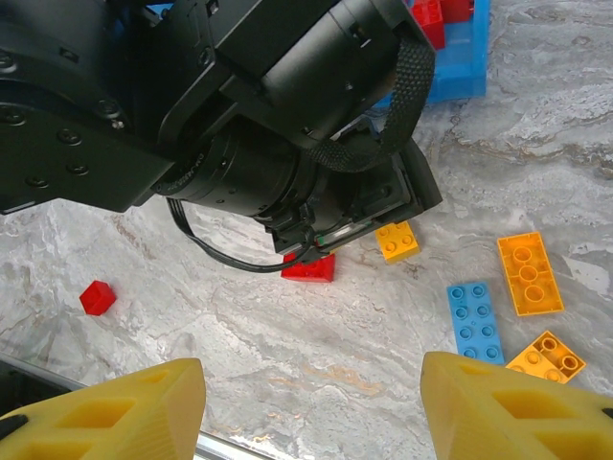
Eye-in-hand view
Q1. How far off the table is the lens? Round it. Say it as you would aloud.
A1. fourteen inches

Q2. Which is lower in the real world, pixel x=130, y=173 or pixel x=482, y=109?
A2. pixel x=482, y=109

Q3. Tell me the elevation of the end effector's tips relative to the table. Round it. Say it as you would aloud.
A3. ten inches

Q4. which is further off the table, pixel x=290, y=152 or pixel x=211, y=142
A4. pixel x=211, y=142

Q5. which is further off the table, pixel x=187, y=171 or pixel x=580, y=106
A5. pixel x=187, y=171

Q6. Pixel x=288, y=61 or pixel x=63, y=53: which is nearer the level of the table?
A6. pixel x=288, y=61

